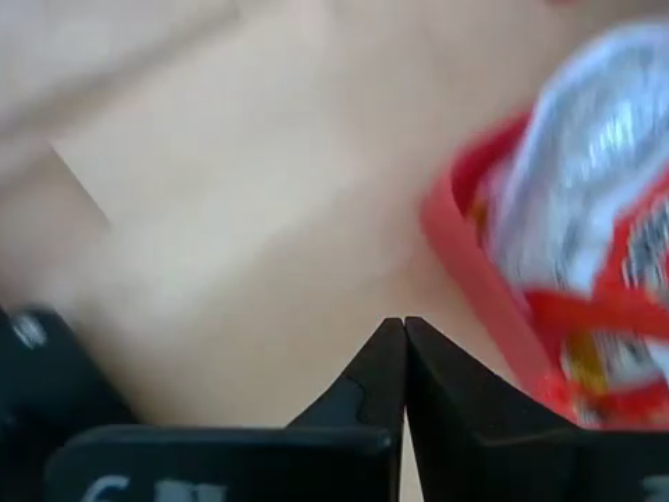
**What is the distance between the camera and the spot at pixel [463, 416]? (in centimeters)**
6.0 centimeters

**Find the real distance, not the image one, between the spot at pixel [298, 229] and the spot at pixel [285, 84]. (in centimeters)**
7.1 centimeters

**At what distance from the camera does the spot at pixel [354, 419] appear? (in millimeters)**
60 millimeters

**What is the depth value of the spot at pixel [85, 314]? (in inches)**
8.2 inches

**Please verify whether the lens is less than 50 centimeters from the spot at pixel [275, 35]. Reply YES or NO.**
YES

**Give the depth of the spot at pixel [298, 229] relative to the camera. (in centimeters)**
22.3 centimeters

